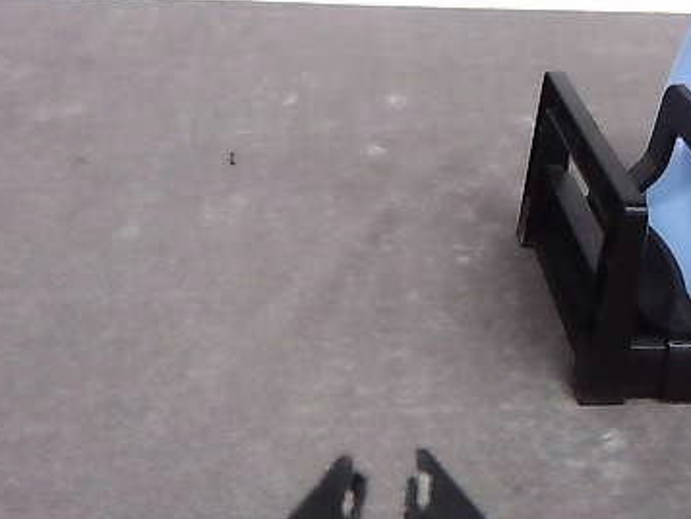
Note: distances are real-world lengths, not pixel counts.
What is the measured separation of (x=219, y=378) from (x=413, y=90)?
0.303 m

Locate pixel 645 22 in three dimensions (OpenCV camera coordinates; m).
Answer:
(0.242, -0.191, 0.703)

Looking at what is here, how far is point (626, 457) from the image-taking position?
0.288 meters

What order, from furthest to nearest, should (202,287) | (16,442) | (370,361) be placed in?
(202,287), (370,361), (16,442)

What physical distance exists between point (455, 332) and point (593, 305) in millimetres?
61

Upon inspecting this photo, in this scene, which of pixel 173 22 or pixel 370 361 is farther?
pixel 173 22

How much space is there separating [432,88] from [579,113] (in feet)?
0.789

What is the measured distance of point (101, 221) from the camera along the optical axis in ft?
1.343

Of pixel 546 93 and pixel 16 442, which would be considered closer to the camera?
pixel 16 442

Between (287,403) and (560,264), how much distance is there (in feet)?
0.427

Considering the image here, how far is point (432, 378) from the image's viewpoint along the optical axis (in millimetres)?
320

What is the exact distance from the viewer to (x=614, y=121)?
0.531m

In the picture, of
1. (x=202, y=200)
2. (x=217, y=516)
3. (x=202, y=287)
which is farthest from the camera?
(x=202, y=200)

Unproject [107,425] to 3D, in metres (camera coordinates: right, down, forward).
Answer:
(-0.079, 0.055, 0.296)

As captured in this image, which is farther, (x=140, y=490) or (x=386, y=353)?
(x=386, y=353)

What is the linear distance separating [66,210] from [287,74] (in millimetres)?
212

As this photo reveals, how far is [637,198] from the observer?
27.4cm

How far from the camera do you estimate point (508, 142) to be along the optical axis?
0.500 metres

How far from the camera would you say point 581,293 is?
0.328 m

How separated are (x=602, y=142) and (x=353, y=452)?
14.0cm

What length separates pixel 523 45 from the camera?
64.5 centimetres

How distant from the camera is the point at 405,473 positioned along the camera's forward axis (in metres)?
0.279

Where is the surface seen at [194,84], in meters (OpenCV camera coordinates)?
(-0.094, -0.110, 0.558)
